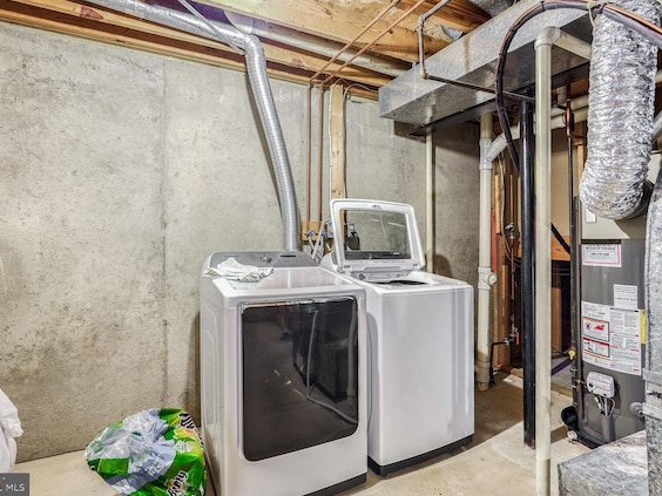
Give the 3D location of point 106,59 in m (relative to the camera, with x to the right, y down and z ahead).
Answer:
(-1.34, -1.13, 2.14)

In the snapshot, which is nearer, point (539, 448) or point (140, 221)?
point (539, 448)

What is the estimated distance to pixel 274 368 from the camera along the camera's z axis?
1.55m

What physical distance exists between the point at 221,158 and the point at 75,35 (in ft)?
3.37

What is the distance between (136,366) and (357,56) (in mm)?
2391

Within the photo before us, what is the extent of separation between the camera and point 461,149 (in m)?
3.42

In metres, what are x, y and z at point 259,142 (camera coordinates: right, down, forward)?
(-0.50, -0.74, 2.54)

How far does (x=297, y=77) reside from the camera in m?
2.64

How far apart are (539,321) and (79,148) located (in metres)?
2.48

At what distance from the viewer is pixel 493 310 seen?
11.2 feet

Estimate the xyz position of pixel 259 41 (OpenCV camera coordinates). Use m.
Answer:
(-0.46, -1.32, 2.31)

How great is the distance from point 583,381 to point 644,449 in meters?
0.84

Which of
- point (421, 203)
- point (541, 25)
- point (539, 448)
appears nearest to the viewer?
point (539, 448)

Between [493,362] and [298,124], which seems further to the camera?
[493,362]

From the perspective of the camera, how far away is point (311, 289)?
5.39 ft

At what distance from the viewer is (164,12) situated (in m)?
1.92

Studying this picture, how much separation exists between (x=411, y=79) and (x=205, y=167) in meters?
1.52

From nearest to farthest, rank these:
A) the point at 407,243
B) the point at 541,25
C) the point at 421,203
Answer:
the point at 541,25 < the point at 407,243 < the point at 421,203

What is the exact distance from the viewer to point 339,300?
5.53ft

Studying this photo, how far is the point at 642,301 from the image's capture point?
1789mm

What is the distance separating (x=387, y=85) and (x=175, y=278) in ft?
6.74

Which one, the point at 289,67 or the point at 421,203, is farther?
the point at 421,203

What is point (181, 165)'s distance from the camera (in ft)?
7.59
